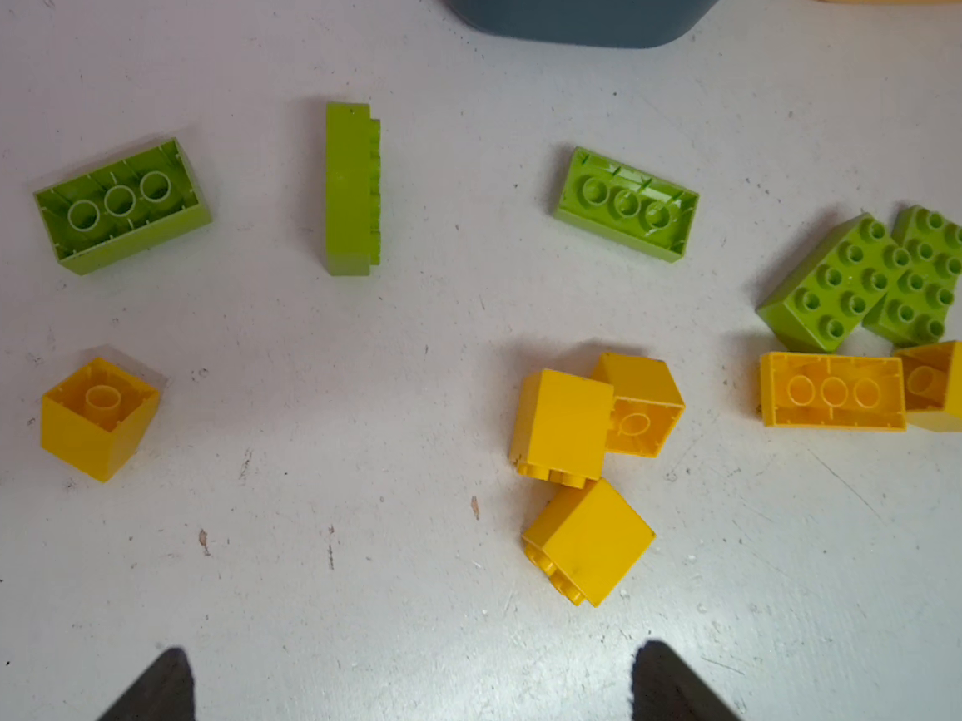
Prompt: Quick one: tapping the lime green brick at (x=354, y=127) to move it nearer the green lego at (x=126, y=206). left or right side, as seen in the image?
Response: right

Prompt: Suppose wrapping paper unrolled sideways across the frame reached the glossy lime brick at (x=820, y=303) first and the lime green brick at (x=354, y=127) second. Which edge, left or right, did it start at?
Response: right

Prompt: Viewed upside down, would the lime green brick at (x=354, y=127) look higher in the photo than the glossy lime brick at (x=820, y=303)?
Response: no

Prompt: A caption banner slides in from one edge of the photo. From which edge, top or bottom, must it come to cover the glossy lime brick at (x=820, y=303) before the lime green brick at (x=354, y=127)?
Response: bottom

Prompt: If the green lego at (x=126, y=206) is pushed straight away from the glossy lime brick at (x=820, y=303), which way does the green lego at (x=126, y=206) slide in the image, right or left?
Response: left

